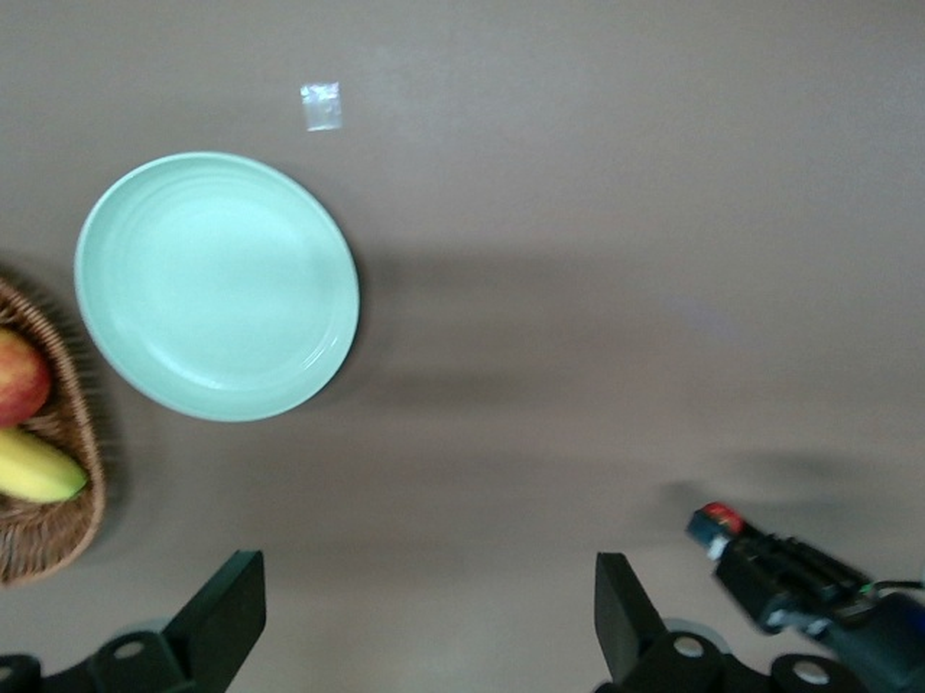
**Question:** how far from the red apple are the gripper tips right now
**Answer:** 37.6cm

